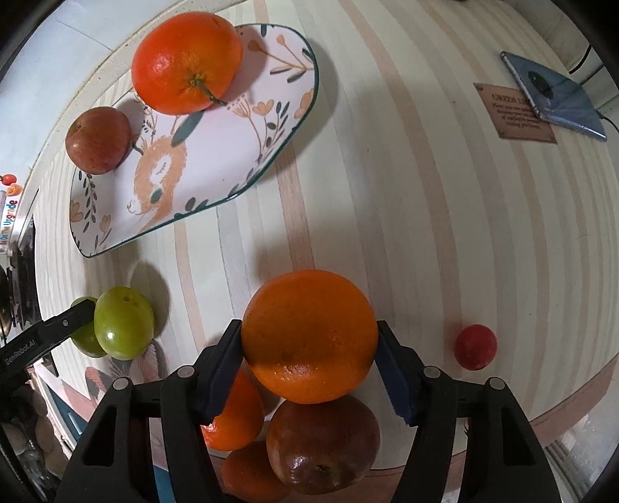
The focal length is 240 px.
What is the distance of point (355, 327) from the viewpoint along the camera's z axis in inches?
3.52

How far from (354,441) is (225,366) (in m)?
0.069

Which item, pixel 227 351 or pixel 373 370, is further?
pixel 373 370

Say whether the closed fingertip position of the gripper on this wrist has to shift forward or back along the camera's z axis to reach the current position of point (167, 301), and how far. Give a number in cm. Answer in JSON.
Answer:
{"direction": "forward", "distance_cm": 2.7}

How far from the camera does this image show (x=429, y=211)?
0.385ft

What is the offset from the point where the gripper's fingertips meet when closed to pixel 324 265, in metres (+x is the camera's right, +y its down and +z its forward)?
(0.008, -0.035, 0.002)

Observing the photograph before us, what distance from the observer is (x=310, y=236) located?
0.132 m

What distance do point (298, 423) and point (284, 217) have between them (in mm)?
110

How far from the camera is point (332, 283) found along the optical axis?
9.7cm

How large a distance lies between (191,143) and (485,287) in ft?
0.693

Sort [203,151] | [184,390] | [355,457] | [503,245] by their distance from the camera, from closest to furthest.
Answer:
[184,390] < [355,457] < [503,245] < [203,151]

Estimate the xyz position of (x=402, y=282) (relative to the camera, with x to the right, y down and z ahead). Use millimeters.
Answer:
(51, 10, 122)

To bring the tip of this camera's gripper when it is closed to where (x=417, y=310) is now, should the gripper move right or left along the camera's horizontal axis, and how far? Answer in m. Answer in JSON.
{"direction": "right", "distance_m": 0.059}

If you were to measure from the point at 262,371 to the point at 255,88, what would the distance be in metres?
0.166

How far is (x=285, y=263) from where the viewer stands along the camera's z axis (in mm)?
135

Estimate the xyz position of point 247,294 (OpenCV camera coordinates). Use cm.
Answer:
(-3.6, 1.8, 14.1)

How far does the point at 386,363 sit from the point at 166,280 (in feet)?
0.511

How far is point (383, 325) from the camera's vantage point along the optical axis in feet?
0.334

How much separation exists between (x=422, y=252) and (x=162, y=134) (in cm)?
20.5

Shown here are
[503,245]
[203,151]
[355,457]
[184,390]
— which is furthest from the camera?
[203,151]

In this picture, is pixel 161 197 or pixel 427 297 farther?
pixel 161 197

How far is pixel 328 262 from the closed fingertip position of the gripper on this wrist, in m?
0.038

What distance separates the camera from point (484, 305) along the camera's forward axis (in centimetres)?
11.2

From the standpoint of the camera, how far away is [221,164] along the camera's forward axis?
0.132 meters

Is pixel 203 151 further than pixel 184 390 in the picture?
Yes

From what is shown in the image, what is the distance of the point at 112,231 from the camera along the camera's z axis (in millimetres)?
154

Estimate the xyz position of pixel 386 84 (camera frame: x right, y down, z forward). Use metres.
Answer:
(0.051, -0.116, 0.117)
